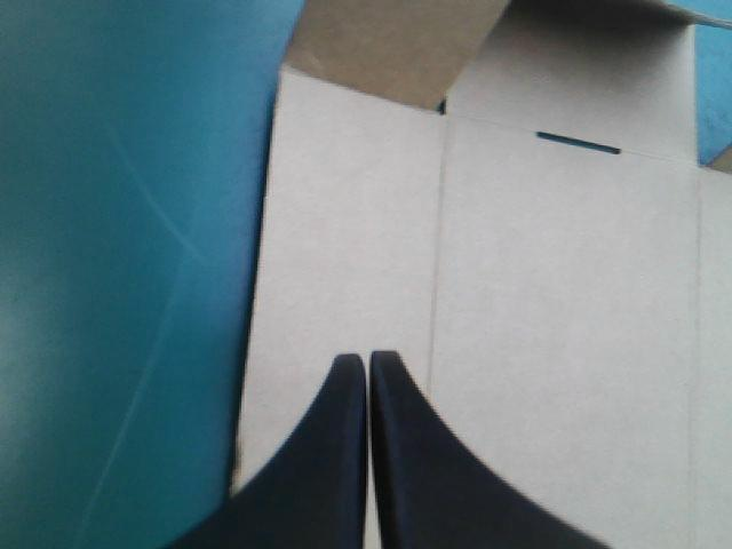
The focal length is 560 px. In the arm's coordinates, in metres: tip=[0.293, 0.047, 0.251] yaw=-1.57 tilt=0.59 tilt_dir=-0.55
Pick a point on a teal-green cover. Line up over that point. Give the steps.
Teal-green cover: at (135, 102)
Going straight down, the gripper lands at: (245, 353)
Gap right in the picture ≈ -0.057 m
Gap up in the picture ≈ 0.132 m
Picture right, in the arm's axes = (cos(yaw), sin(yaw)) = (cos(-1.57), sin(-1.57)) = (0.001, -1.000)
Picture up, in the arm's axes = (-sin(yaw), cos(yaw)) = (1.000, 0.001)
Move = gap right * picture right + gap up * picture up = -0.057 * (0.001, -1.000) + 0.132 * (1.000, 0.001) = (0.132, 0.057) m
Target = tip + move = (0.293, 0.047) + (0.132, 0.057) = (0.425, 0.104) m
Length of the move = sqrt(0.132^2 + 0.057^2) = 0.144 m
Lined up before moving (within 0.02 m)? 0.144 >= 0.02, so no
